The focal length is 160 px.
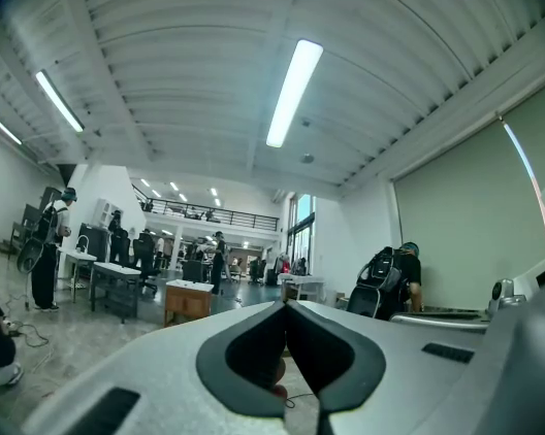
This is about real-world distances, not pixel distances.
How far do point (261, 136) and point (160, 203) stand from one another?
13.695 feet

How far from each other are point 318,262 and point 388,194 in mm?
2146

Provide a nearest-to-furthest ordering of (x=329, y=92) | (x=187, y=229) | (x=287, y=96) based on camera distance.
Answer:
(x=287, y=96)
(x=329, y=92)
(x=187, y=229)

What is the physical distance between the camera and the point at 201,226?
454.5cm

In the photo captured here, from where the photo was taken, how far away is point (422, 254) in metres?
1.437

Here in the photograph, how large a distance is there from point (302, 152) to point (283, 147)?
0.300 meters

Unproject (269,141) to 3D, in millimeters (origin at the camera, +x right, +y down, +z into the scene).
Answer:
(-34, -867, 1689)

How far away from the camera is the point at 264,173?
8.718 feet

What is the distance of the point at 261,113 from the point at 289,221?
12.927ft

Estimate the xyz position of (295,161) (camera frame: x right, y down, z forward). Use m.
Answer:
(0.369, -0.911, 2.427)

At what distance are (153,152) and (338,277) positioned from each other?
4.038 m

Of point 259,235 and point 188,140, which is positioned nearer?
point 188,140

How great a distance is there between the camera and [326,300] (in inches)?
103.53

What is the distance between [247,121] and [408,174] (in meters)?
2.364

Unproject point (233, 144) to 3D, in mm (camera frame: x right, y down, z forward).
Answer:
(-577, -1079, 2180)

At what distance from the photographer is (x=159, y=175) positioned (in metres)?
3.678

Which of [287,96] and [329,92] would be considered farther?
[329,92]

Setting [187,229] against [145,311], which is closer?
[145,311]

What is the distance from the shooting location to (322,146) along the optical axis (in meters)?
2.060

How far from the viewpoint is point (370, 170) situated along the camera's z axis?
2.188 metres

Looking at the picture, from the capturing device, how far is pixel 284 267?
5085 millimetres

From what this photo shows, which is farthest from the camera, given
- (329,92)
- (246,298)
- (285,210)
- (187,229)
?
(285,210)

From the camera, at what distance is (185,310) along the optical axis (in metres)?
1.708
